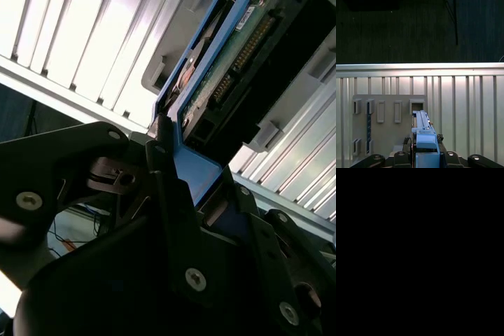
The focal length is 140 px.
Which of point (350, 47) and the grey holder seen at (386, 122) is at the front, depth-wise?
The grey holder seen at (386, 122).

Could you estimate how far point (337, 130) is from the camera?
378mm.

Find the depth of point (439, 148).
127mm.

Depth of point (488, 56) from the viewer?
1252mm.

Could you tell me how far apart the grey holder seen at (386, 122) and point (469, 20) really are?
1228mm.

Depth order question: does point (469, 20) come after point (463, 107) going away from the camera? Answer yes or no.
Yes.

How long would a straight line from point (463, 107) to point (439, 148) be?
290mm.

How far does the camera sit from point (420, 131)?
142mm.

